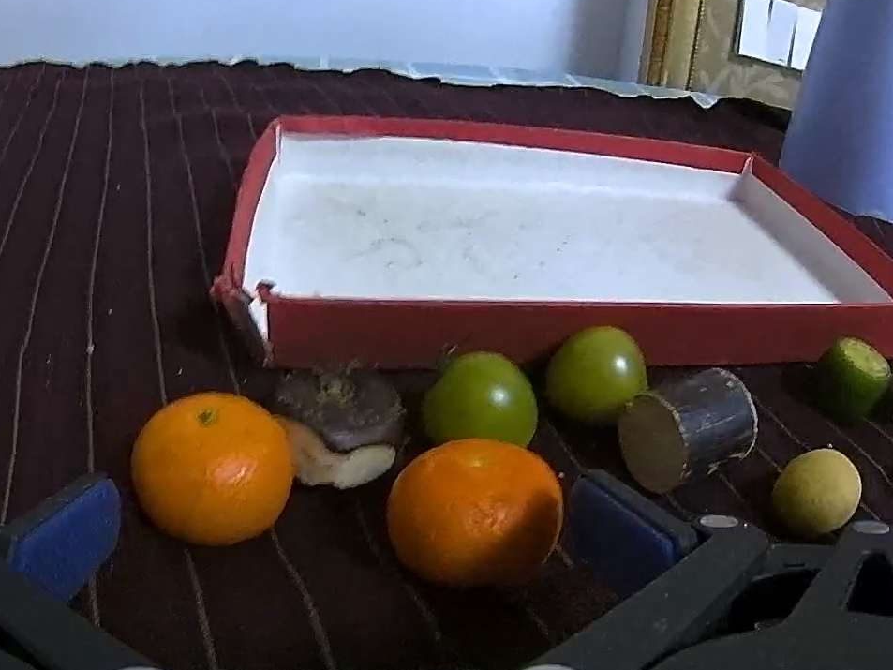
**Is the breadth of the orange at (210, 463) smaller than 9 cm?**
yes

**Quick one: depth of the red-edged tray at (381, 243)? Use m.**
0.330 m

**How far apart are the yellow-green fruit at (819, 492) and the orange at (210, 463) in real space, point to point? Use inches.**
7.0 in

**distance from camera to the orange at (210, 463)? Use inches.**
6.5 in

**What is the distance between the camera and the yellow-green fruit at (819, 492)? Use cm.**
17.3 cm

